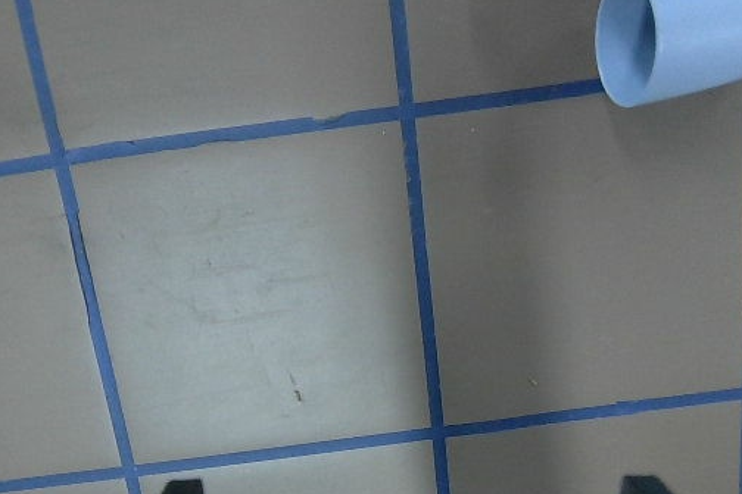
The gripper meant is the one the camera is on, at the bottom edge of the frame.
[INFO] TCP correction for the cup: right: 161 millimetres; up: 150 millimetres
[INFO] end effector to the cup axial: 268 millimetres
